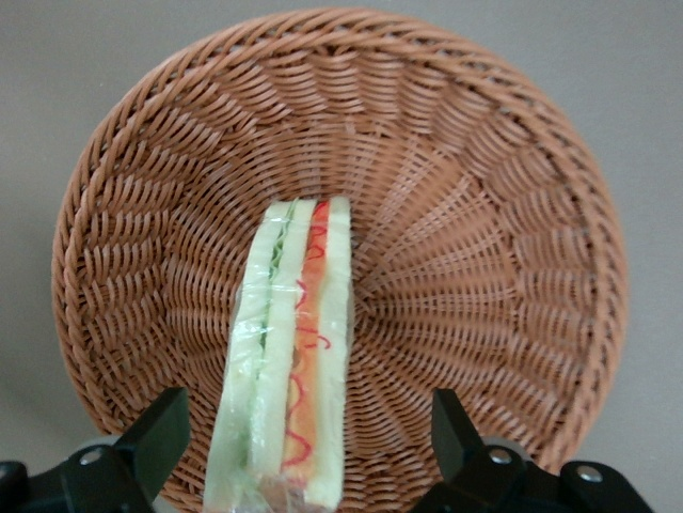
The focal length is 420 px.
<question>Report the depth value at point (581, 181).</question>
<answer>187 millimeters</answer>
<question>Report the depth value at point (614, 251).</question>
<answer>194 millimeters</answer>
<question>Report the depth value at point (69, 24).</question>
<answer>244 millimeters</answer>
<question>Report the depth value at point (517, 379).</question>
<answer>240 millimeters</answer>
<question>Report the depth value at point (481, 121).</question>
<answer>199 millimeters</answer>
